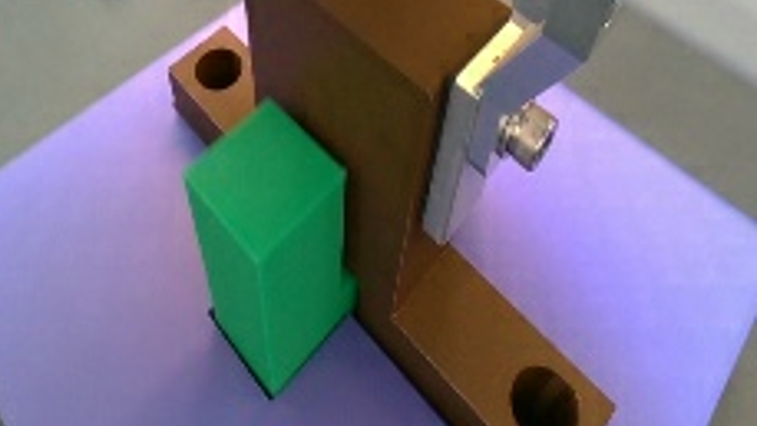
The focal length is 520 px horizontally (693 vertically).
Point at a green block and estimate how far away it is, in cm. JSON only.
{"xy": [266, 203], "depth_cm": 12.7}
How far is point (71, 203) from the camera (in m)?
0.198
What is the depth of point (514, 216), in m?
0.196
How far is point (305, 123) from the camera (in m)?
0.151
